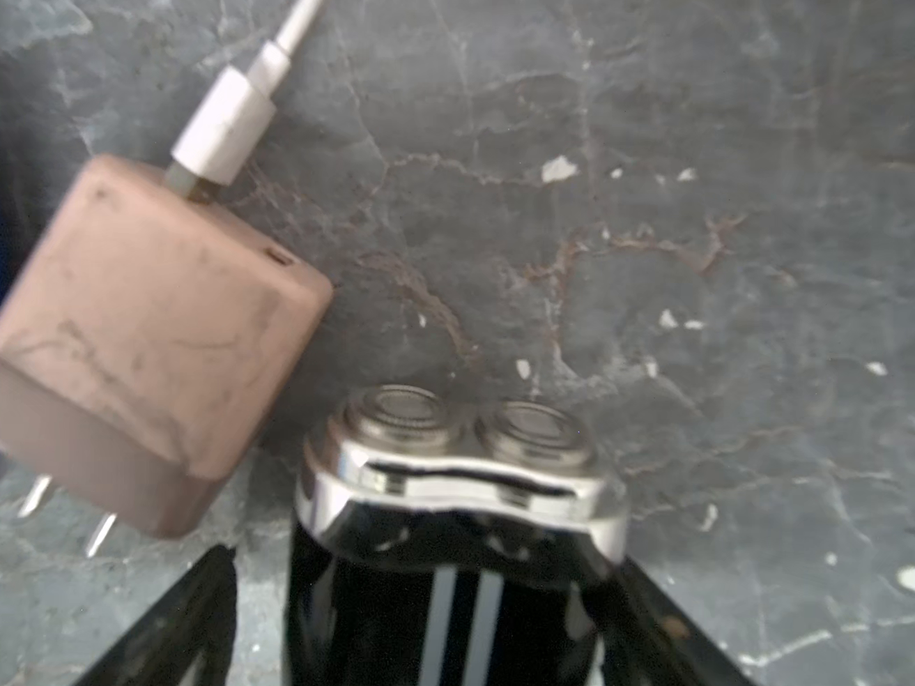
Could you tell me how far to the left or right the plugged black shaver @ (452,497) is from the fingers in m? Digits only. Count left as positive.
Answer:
-0.004
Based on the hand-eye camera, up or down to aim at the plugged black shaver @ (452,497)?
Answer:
up
